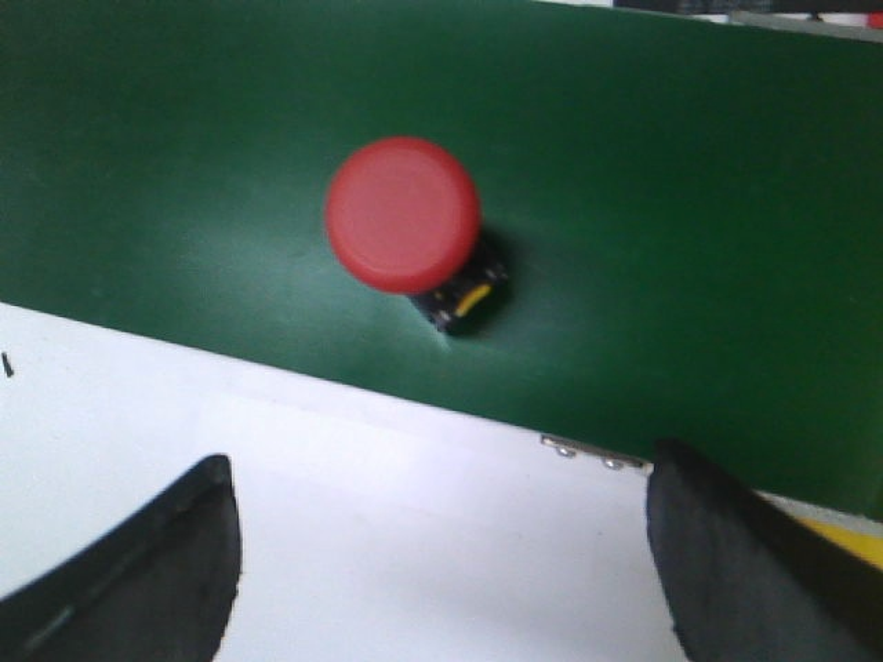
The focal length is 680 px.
From the tips of the fingers, how far is it to the red button near <403, 213> in m?
0.075 m
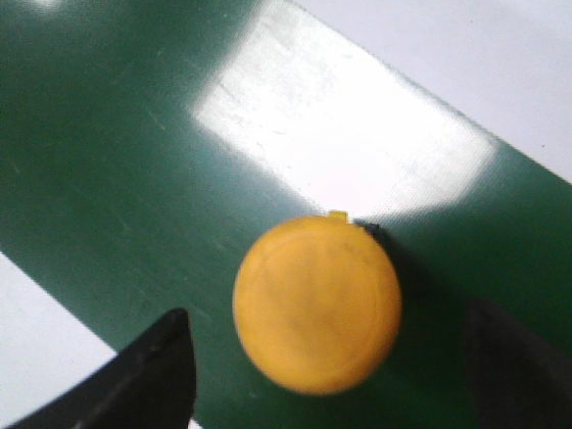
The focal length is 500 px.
From the tips of the fingers, how far is it to the yellow button near <319, 303> in m?
0.010 m
